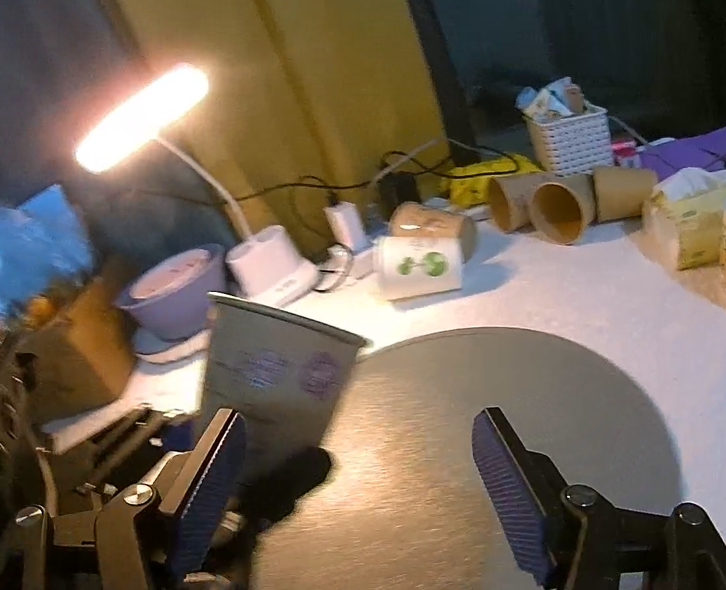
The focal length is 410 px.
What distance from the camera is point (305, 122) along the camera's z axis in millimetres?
520

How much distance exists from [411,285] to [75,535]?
372 mm

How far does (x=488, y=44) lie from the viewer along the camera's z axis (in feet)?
1.856

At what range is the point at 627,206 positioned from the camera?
0.387 metres

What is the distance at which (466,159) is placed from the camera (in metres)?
0.584

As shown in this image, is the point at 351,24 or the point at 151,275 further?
the point at 151,275

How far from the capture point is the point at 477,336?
1.130ft

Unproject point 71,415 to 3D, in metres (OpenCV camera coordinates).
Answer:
(-0.408, 0.166, 0.448)

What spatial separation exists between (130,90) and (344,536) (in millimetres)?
535

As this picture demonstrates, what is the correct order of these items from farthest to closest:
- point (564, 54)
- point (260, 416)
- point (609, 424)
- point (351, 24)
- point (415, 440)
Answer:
point (564, 54), point (351, 24), point (415, 440), point (609, 424), point (260, 416)

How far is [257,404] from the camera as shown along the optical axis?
145mm

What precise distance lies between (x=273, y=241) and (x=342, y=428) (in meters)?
0.312

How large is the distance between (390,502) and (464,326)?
185 mm

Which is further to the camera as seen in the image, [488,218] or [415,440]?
[488,218]

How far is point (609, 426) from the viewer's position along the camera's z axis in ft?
0.720

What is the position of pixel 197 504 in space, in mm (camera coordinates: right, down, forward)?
(-37, 46, 77)

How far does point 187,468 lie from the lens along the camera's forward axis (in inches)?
3.34

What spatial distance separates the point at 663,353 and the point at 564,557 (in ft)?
0.871

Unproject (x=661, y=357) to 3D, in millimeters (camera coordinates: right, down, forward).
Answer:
(224, 46, 245)

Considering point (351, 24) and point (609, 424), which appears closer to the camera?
point (609, 424)

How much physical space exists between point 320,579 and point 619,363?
25.5 centimetres

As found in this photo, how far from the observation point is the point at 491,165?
0.520m

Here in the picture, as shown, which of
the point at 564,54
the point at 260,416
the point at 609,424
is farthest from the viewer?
the point at 564,54
